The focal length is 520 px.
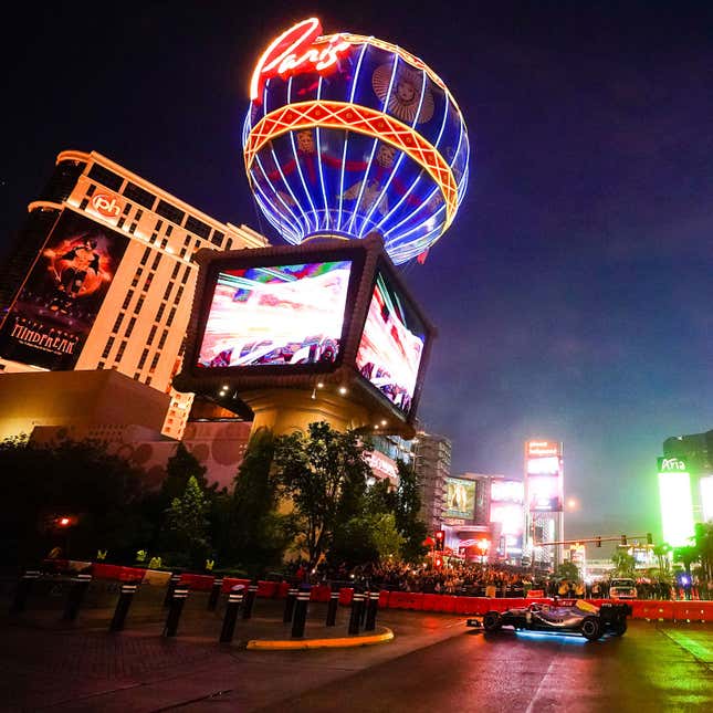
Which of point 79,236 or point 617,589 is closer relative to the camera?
point 617,589

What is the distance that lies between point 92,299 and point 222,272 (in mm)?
46439

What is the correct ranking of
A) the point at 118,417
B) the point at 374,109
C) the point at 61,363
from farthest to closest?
the point at 61,363 > the point at 118,417 > the point at 374,109

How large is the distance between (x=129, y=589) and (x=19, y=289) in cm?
7512

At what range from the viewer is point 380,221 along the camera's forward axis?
3438cm

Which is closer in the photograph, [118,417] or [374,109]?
[374,109]

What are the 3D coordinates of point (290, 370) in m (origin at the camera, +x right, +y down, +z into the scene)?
(-4.04, 0.88, 31.72)

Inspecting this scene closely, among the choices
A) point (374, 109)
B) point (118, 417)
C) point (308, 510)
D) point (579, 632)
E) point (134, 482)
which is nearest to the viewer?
point (579, 632)

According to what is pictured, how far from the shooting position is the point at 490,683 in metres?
7.85

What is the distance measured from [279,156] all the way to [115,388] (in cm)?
3129

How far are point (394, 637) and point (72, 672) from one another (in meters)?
8.21

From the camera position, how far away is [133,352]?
7931 cm

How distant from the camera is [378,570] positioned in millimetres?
27594

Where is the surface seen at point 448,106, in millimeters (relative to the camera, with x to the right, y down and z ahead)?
(5911, -16094, 33531)

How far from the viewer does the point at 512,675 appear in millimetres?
8586

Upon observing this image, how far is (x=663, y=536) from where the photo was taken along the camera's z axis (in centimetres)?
7594

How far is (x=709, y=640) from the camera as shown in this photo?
1455 centimetres

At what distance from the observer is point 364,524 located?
88.8ft

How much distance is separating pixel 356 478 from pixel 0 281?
76312mm

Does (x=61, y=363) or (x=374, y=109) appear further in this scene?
(x=61, y=363)

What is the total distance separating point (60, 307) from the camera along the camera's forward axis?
70125mm

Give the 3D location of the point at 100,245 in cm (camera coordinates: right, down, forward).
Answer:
(-3686, -1589, 7481)

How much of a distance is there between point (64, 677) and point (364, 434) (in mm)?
35309
